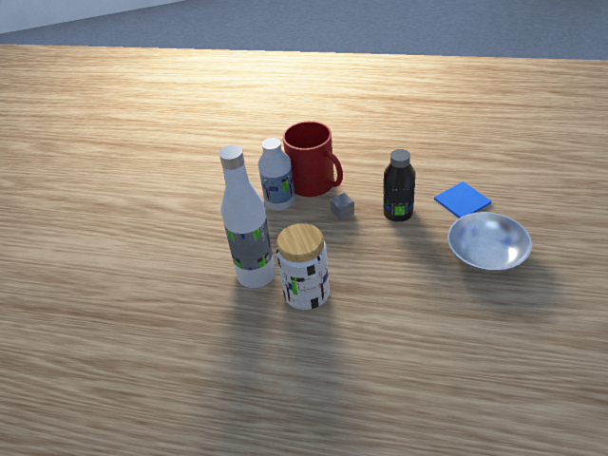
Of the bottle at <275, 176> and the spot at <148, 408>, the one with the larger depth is the bottle at <275, 176>.
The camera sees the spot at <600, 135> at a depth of 108 cm.
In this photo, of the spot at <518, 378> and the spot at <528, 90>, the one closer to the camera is the spot at <518, 378>.
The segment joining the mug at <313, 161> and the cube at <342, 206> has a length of 9 cm.
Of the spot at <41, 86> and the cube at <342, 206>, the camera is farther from the spot at <41, 86>.
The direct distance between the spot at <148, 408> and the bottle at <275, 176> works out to 40 cm.
